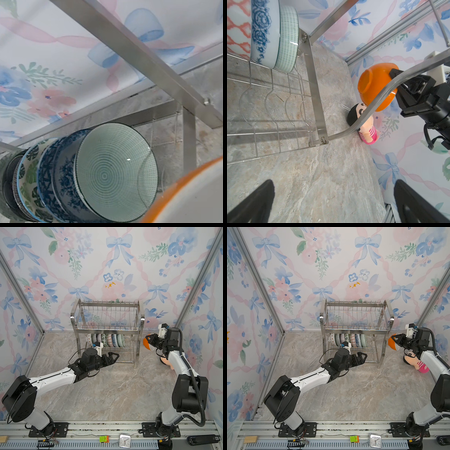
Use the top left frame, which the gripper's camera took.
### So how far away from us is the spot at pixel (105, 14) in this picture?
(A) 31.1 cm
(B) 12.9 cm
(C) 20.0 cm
C

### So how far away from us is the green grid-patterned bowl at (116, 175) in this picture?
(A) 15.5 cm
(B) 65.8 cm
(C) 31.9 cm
C

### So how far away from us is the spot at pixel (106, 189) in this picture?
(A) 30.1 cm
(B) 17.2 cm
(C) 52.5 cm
A

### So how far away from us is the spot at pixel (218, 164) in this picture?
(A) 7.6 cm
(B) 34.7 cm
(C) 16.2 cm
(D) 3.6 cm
A

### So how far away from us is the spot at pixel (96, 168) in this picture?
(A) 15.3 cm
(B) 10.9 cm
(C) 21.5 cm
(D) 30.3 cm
D

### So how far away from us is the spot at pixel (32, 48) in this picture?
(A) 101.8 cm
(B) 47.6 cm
B

